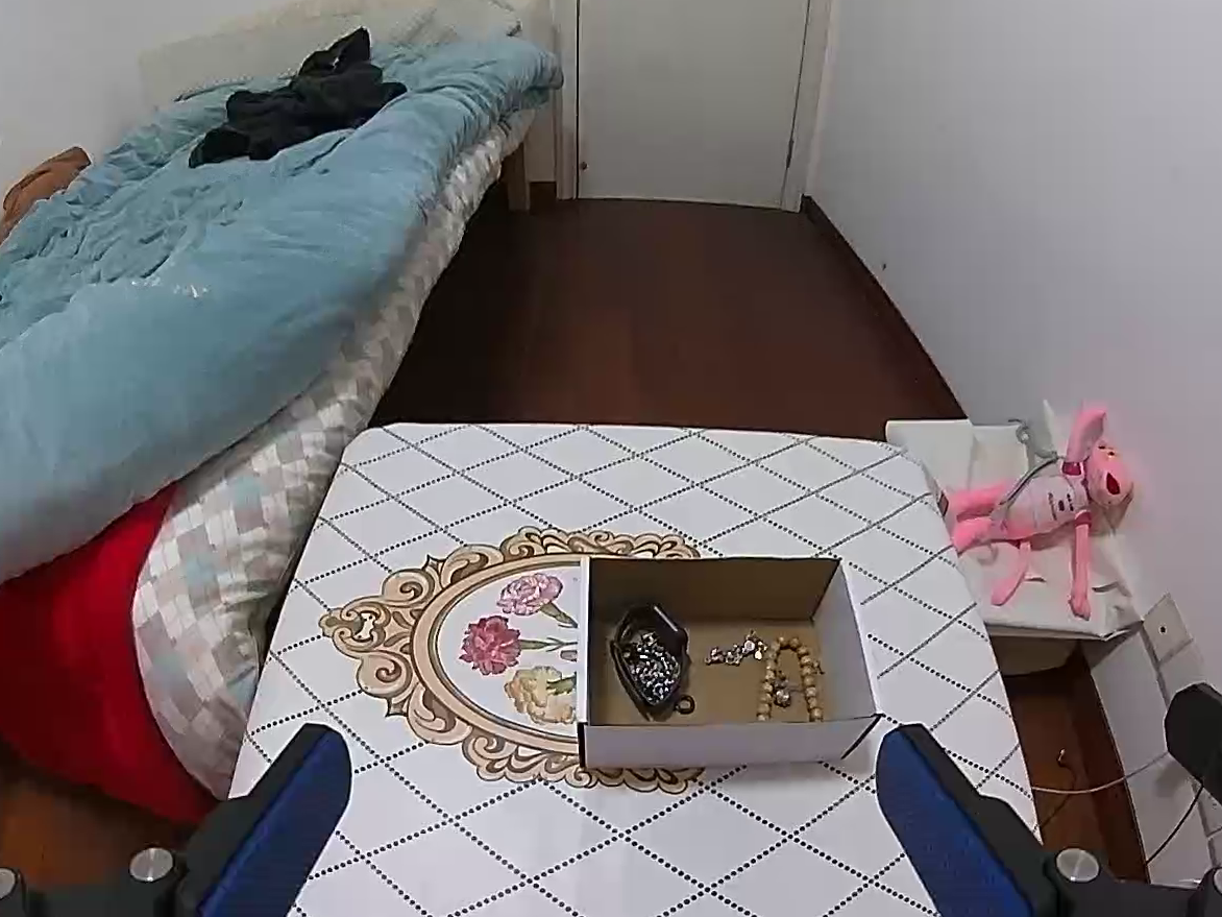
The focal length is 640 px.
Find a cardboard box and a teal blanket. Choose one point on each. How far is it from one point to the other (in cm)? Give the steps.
Cardboard box: pixel (722, 602), depth ≈ 44.5 cm
Teal blanket: pixel (161, 305), depth ≈ 44.7 cm
Gap across the image ≈ 55.1 cm
Depth gap = 44.7 − 44.5 = 0.2 cm
Total distance = √(gap across the image² + depth gap²) = √(55.1² + 0.2²) = 55.1 cm
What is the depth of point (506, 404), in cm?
133.4
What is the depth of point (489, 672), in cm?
43.2
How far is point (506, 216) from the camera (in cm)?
204.1
